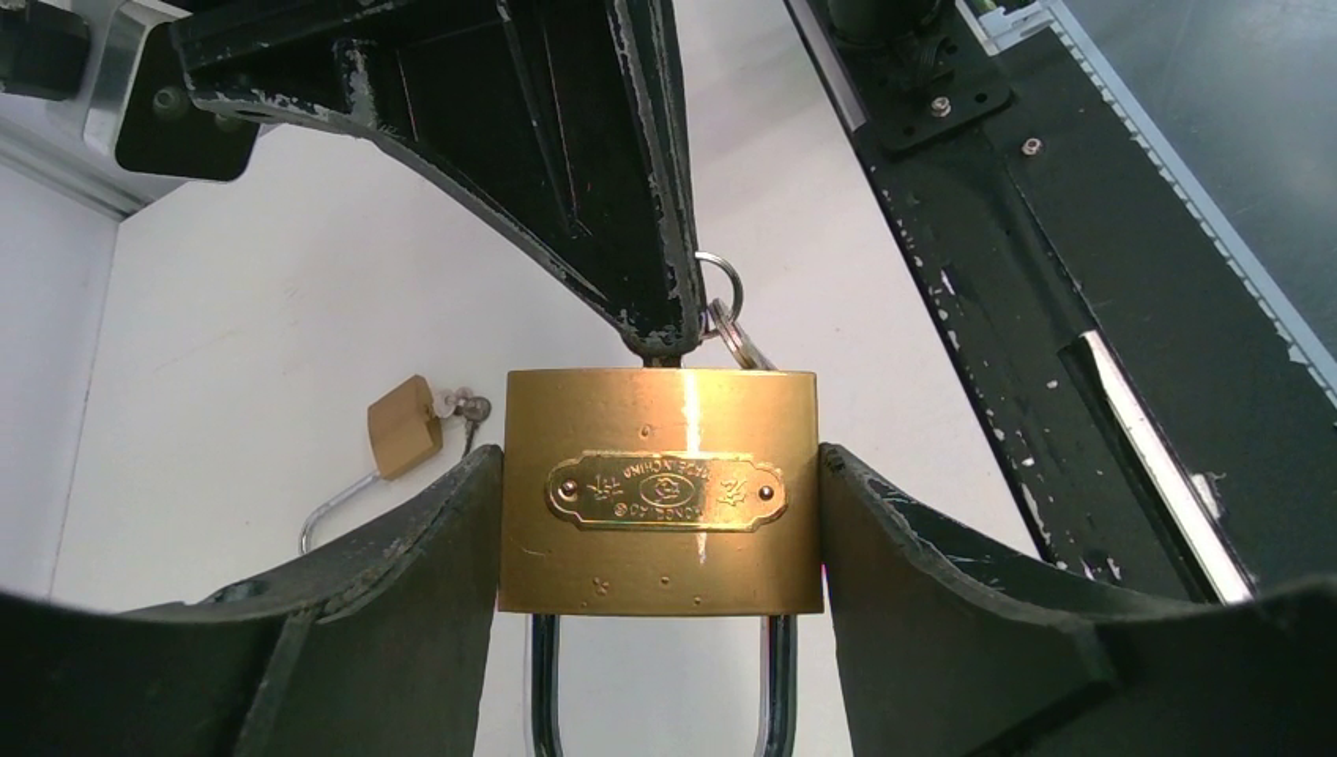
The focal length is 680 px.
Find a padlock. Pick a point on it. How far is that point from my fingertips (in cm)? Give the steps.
Where the fingertips would meet: pixel (664, 461), depth ≈ 14.9 cm
Padlock: pixel (661, 456), depth ≈ 13.8 cm
Ahead = object depth − fingertip depth = 13.8 − 14.9 = -1.1 cm
Right of the fingertips ≈ -0.1 cm
Down from the fingertips ≈ -0.2 cm
Straight-line distance = √(ahead² + right² + down²) = √((-1.1)² + (-0.1)² + (-0.2)²) = 1.1 cm
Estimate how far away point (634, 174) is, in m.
0.140
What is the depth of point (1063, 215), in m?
0.337
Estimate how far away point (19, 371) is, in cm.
60.6
